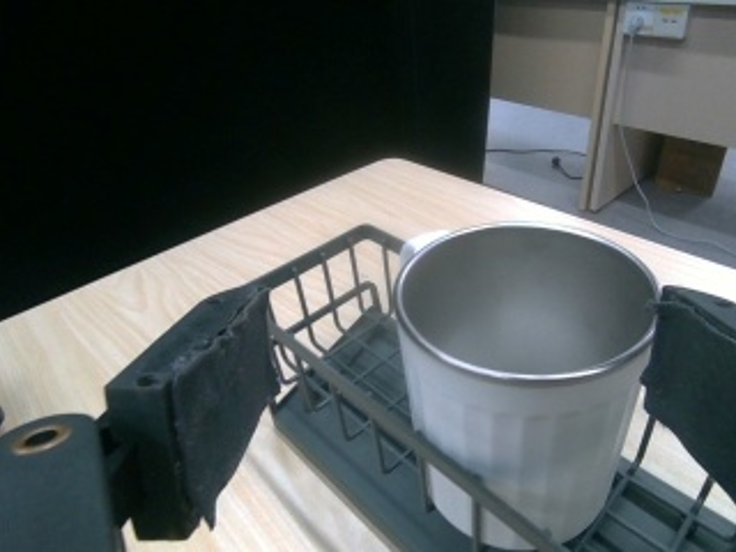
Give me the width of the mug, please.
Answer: around 7.1 cm
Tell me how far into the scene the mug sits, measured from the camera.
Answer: around 21.1 cm
